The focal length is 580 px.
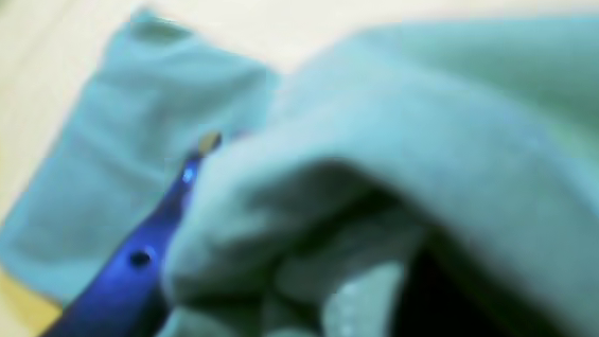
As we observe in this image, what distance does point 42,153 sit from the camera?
0.317 m

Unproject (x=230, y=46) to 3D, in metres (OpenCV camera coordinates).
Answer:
(-0.038, -0.066, 0.319)

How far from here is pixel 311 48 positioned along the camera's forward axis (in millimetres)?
308

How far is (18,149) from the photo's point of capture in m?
0.322

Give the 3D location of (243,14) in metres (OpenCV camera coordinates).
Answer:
(-0.032, -0.086, 0.329)

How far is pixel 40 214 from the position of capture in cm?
25.2

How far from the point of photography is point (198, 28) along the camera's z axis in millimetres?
331

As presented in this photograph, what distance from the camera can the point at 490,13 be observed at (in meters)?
0.294

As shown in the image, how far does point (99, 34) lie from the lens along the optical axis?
0.349m

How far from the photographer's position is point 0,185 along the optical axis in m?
0.313
